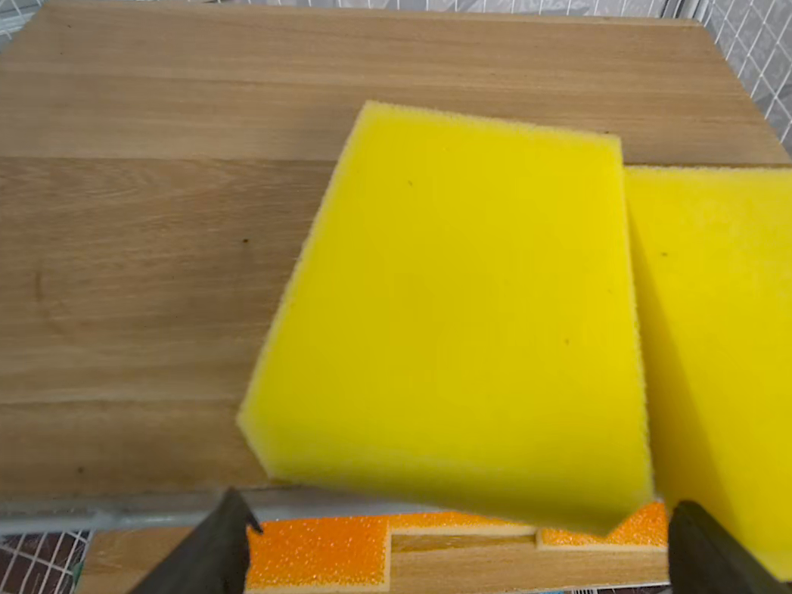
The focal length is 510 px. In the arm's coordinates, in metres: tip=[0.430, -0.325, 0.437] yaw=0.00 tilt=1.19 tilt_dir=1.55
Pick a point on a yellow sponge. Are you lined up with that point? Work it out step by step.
Yellow sponge: pixel (466, 323)
Going straight down, the gripper lands at: (454, 535)
Offset right in the image: about 0.002 m
Offset up in the image: about 0.030 m
Image right, in the arm's axes = (cos(yaw), sin(yaw)) = (cos(0.00), sin(0.00)) = (1.000, 0.000)
Image up, in the arm's axes = (-sin(yaw), cos(yaw)) = (0.000, 1.000)
Move = offset right * image right + offset up * image up = 0.002 * (1.000, 0.000) + 0.030 * (0.000, 1.000) = (0.002, 0.030) m
Target = tip + move = (0.430, -0.325) + (0.002, 0.030) = (0.432, -0.295) m
Distance to move = sqrt(0.002^2 + 0.030^2) = 0.030 m
Lined up (within 0.02 m)? 0.030 >= 0.02, so no
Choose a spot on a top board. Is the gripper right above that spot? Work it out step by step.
Top board: pixel (50, 275)
Going straight down, the gripper lands at: (454, 535)
Offset right in the image: about -0.105 m
Offset up in the image: about 0.059 m
Image right, in the arm's axes = (cos(yaw), sin(yaw)) = (cos(0.00), sin(0.00)) = (1.000, 0.000)
Image up, in the arm's axes = (-sin(yaw), cos(yaw)) = (0.000, 1.000)
Move = offset right * image right + offset up * image up = -0.105 * (1.000, 0.000) + 0.059 * (0.000, 1.000) = (-0.105, 0.059) m
Target = tip + move = (0.430, -0.325) + (-0.105, 0.059) = (0.325, -0.266) m
Distance to move = sqrt((-0.105)^2 + 0.059^2) = 0.120 m
Lined up (within 0.02 m)? 0.120 >= 0.02, so no
